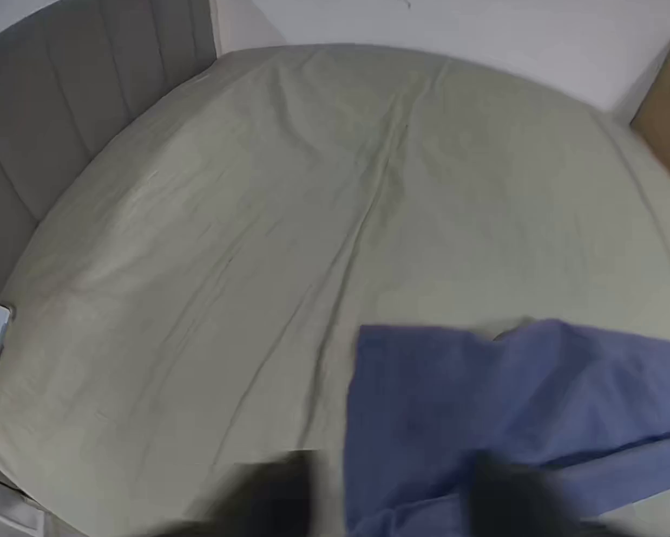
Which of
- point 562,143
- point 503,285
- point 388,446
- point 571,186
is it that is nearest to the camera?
point 388,446

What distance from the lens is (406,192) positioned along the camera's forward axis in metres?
0.334

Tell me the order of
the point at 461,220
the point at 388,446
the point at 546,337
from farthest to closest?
the point at 461,220
the point at 546,337
the point at 388,446

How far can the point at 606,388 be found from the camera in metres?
0.173

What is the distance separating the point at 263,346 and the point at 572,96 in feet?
3.908

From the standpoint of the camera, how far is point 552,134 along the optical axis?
1.582ft

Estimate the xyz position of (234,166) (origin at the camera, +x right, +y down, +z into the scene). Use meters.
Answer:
(-0.131, -0.133, 0.379)

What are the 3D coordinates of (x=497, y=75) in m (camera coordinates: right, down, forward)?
(0.429, -0.589, 0.713)

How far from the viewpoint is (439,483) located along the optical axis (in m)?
0.152

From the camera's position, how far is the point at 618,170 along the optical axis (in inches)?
17.23

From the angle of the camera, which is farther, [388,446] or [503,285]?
[503,285]

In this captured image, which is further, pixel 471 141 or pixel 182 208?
pixel 471 141

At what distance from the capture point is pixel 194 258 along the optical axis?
28.9cm

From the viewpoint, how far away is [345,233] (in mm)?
297

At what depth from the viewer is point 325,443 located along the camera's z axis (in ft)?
0.601

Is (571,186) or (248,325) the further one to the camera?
(571,186)

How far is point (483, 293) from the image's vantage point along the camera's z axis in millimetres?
250

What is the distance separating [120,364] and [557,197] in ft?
1.766

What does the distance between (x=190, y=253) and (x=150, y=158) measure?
10.07 inches

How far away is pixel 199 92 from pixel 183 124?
180 millimetres

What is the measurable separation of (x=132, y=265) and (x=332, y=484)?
0.287 m

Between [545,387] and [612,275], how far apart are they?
0.206 meters

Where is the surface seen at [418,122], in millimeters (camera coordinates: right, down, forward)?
(120, -236, 448)
